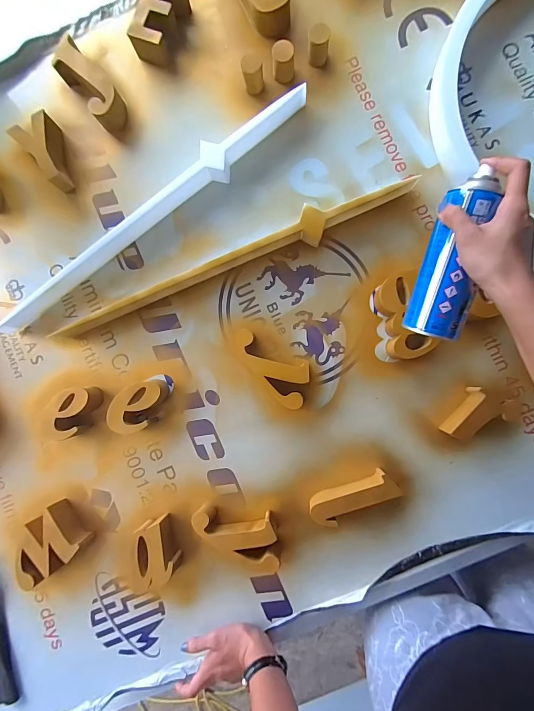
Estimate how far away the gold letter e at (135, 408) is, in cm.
52.5
